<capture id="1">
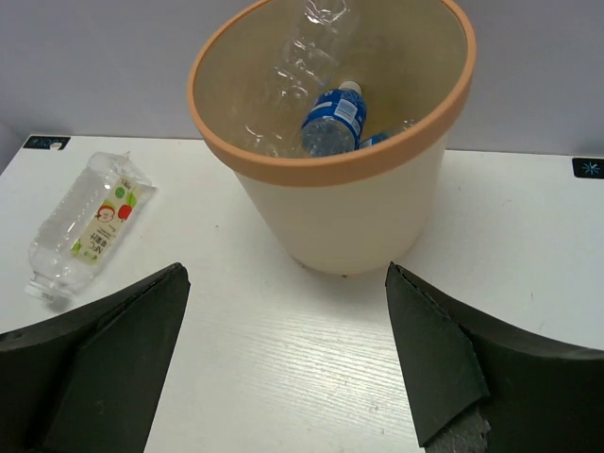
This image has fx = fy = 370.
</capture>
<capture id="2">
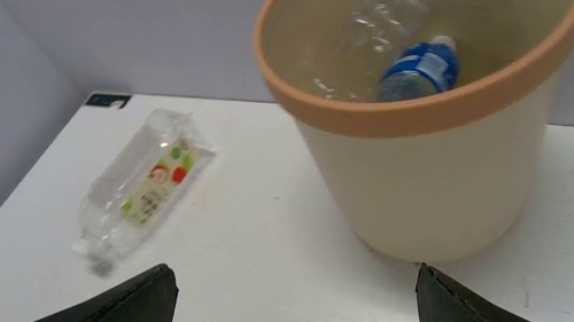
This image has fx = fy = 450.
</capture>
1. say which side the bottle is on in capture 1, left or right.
left
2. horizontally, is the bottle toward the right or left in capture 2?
right
